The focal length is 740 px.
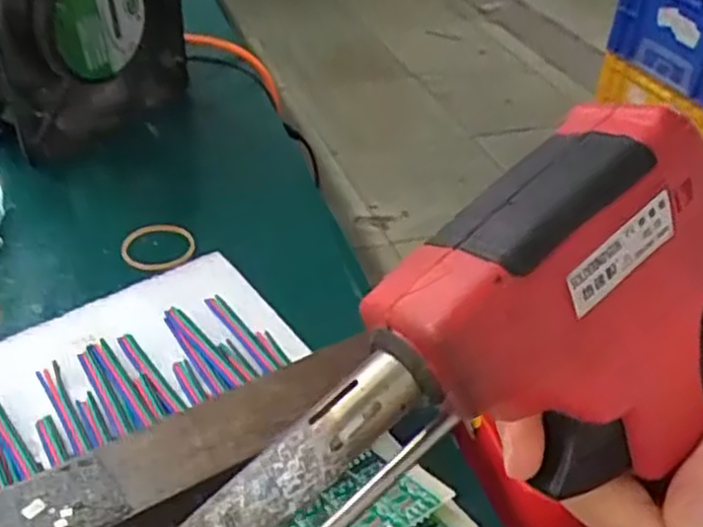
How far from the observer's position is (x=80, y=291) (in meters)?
0.32

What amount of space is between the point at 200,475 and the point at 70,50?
27.6 cm

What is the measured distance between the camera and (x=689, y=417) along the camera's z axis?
0.629 feet

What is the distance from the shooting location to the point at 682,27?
66.61 inches

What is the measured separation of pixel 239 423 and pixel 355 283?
1.345ft

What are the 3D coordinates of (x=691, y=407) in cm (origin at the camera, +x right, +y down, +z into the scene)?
(8.5, 3.6, 19.1)

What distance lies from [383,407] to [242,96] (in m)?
0.37

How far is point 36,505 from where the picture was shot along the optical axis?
0.19m

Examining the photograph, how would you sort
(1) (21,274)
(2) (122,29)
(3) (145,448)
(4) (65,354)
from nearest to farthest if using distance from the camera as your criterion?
(3) (145,448) < (4) (65,354) < (1) (21,274) < (2) (122,29)

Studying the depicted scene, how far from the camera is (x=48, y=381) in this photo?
0.26 meters

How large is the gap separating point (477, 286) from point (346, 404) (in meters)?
0.03

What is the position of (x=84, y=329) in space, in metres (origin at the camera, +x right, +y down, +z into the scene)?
(-0.103, 0.025, 0.281)

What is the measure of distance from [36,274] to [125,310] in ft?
0.20

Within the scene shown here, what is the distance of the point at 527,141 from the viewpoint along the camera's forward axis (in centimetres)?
219.9

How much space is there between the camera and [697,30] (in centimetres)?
167.2

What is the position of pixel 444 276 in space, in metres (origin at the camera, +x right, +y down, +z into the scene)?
(0.018, 0.003, 0.149)

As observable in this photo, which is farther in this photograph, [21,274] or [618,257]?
[21,274]

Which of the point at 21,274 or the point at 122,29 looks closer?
the point at 21,274

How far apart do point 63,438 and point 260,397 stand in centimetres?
6.9

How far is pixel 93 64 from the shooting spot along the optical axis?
0.41 meters

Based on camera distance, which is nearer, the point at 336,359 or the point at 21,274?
the point at 336,359

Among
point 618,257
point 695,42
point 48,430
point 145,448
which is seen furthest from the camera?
point 695,42

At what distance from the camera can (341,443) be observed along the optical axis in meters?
0.14
